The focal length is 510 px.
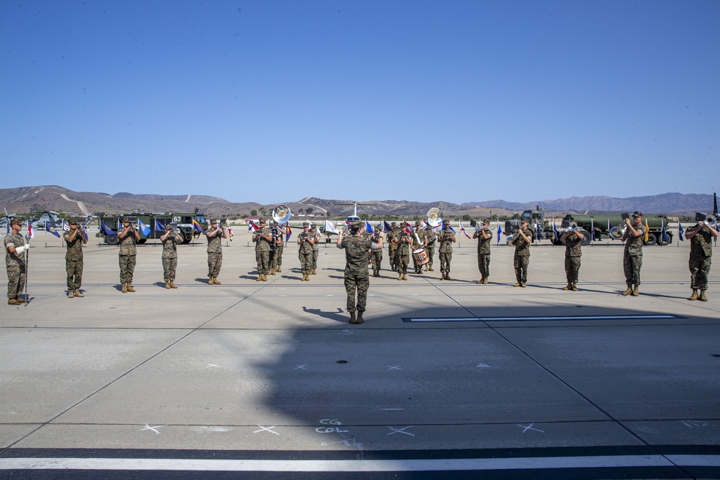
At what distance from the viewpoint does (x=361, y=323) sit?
9151 mm

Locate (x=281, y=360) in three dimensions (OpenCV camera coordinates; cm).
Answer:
(-106, 162, 695)

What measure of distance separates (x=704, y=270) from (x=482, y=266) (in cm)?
522

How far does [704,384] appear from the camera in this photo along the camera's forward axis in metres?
5.81

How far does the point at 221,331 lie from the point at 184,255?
62.4 ft

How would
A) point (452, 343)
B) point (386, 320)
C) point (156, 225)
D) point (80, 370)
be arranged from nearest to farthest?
1. point (80, 370)
2. point (452, 343)
3. point (386, 320)
4. point (156, 225)

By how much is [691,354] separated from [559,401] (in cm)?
304

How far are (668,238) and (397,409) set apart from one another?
35109 mm

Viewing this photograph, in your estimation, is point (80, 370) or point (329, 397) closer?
point (329, 397)

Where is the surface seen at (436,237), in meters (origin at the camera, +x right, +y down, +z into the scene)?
(2.77, -0.09, 18.67)

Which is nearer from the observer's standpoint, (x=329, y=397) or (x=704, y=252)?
(x=329, y=397)

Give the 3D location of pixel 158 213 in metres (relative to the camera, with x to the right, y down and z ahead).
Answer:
(-15.47, -2.00, 39.57)

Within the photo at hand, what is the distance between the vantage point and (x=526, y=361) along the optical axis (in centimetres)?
679

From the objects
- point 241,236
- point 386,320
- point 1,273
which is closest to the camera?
point 386,320

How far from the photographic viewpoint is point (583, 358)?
6.92 meters

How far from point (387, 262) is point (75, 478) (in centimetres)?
1787

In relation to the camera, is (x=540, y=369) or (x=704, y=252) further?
(x=704, y=252)

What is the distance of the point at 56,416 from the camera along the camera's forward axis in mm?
4998

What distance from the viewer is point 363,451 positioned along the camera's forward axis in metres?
4.26

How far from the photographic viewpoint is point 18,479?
12.4 ft

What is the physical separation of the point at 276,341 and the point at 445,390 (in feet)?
10.3

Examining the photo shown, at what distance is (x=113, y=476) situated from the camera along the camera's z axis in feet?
12.6

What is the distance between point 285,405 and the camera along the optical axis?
527 cm
